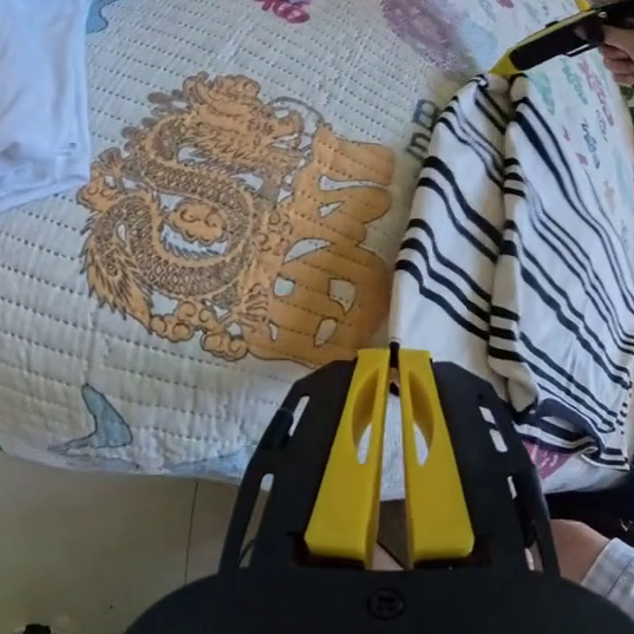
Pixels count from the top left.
What's the distance to the point at (563,163) from the camera position in inches? Use a full sentence.
Answer:
The photo places the point at (563,163) at a depth of 11.3 inches.
Check whether the distance from the camera to the point at (485,171) exceeds 7.3 inches. Write 1 for yes and 0 for no.
Answer:
1
which is deeper the point at (180,105) or the point at (292,466)
Use a full sentence.
Answer:
Of the point at (180,105) and the point at (292,466), the one with the larger depth is the point at (180,105).
Let me know the depth of the point at (294,307). I need it in inches. Use a full sentence.
Answer:
From where the picture was taken, the point at (294,307) is about 7.0 inches away.
Find the depth of the point at (412,372). I need it in inches. Use a full sentence.
Answer:
The point at (412,372) has a depth from the camera of 4.1 inches.
How far into the scene is the point at (325,221), counting from the camera in inches? Use a full sentence.
Answer:
Relative to the camera, the point at (325,221) sits at a depth of 7.5 inches.
